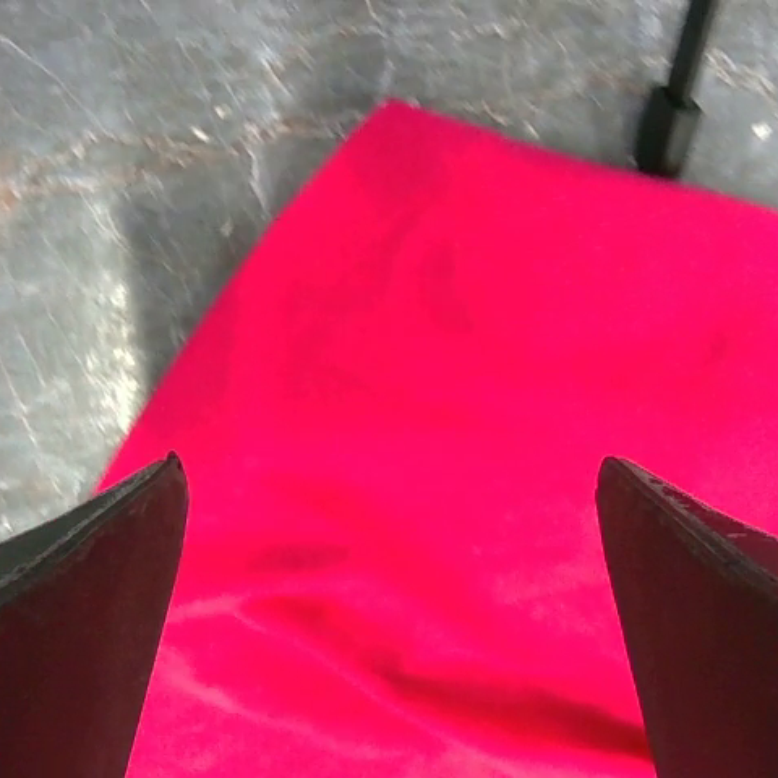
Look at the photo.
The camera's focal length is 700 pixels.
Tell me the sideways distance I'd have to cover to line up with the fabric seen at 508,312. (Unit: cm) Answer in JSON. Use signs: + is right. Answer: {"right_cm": 3.0}
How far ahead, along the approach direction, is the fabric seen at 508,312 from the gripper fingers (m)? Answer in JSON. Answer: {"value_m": 0.053}
